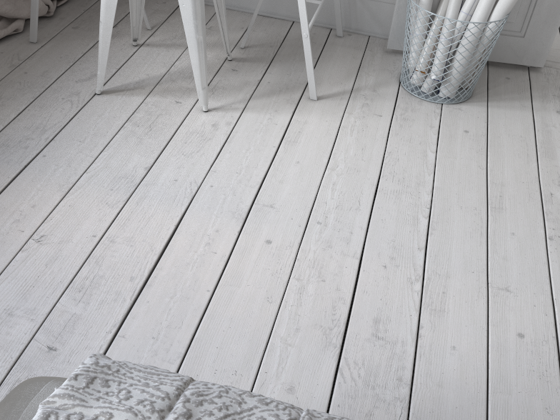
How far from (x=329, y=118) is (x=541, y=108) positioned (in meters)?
0.86

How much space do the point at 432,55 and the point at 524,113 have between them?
1.39 ft

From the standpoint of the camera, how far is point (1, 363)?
1409 mm

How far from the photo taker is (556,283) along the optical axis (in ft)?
5.68

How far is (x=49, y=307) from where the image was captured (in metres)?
1.54

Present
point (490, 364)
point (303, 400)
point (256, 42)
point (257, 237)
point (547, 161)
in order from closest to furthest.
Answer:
point (303, 400), point (490, 364), point (257, 237), point (547, 161), point (256, 42)

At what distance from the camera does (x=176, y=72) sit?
2.42 m

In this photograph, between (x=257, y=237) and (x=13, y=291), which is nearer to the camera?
(x=13, y=291)

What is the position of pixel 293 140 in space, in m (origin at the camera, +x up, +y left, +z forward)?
(0.24, -0.05, 2.15)

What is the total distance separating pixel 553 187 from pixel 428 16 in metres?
0.72

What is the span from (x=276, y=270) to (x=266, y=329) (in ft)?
0.66

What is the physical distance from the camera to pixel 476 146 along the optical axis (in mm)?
2214

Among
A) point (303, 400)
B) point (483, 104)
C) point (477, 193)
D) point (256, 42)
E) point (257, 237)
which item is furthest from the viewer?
point (256, 42)

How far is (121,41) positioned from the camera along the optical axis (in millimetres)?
2576

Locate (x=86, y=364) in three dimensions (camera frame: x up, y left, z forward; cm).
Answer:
(-19, 23, 77)

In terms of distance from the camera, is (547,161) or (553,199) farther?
(547,161)

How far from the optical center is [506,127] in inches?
91.3

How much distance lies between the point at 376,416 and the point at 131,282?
0.68 metres

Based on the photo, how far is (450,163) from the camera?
2.12 metres

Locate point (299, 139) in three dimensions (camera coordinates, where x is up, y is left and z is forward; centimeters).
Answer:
(24, -7, 215)

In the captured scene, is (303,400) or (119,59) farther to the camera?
(119,59)

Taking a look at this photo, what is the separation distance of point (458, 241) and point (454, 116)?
2.28 feet

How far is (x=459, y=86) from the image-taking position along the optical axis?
2.47 meters
